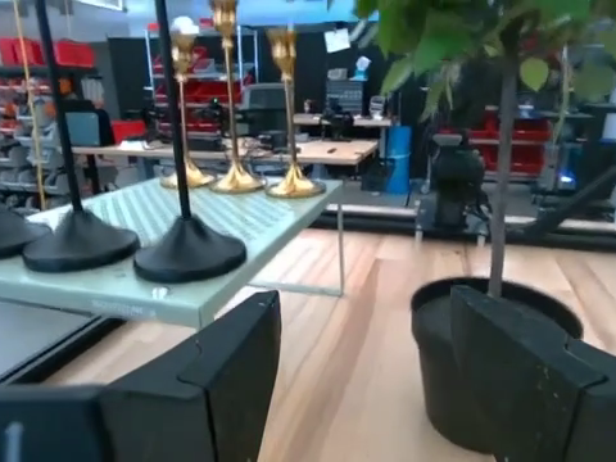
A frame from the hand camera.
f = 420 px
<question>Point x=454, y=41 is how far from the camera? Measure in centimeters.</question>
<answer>22.2 cm</answer>
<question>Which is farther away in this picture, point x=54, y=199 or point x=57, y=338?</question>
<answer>Point x=54, y=199</answer>
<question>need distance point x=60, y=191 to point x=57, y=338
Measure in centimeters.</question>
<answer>253.4 cm</answer>
